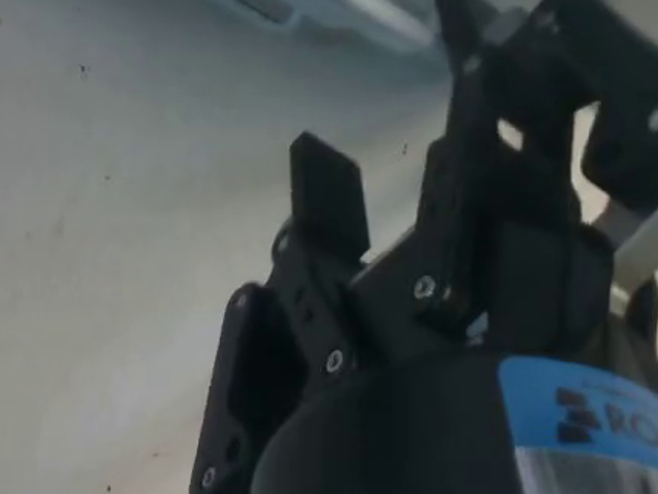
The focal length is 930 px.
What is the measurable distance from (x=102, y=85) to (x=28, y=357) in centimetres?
15.9

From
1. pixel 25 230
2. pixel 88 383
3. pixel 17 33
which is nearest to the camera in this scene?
pixel 17 33

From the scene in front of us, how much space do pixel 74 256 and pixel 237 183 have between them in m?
0.10

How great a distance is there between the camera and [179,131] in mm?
505

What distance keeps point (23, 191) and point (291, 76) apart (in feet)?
0.52

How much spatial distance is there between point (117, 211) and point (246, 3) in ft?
0.43

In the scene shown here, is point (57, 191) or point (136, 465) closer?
point (57, 191)

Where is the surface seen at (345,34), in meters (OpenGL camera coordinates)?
(0.009, 0.117, -0.514)

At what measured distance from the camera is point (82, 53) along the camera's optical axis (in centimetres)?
47.7

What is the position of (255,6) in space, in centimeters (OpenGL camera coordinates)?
(-3.9, 12.8, -49.4)

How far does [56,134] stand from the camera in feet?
1.59

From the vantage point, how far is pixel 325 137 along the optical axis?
0.53 metres

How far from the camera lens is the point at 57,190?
495 millimetres

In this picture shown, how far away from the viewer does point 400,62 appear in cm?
52.8

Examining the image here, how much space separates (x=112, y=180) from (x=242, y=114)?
79 millimetres

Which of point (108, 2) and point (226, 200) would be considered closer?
point (108, 2)

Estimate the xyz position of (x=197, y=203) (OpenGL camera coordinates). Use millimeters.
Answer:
(-74, 24, -520)

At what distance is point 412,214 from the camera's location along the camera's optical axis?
0.56 meters

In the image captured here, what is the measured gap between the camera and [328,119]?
0.53 metres

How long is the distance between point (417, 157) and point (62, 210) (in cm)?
20.5

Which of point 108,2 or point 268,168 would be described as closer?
point 108,2

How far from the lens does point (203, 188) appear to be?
518 mm

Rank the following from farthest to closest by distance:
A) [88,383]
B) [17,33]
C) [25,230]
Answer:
[88,383] → [25,230] → [17,33]
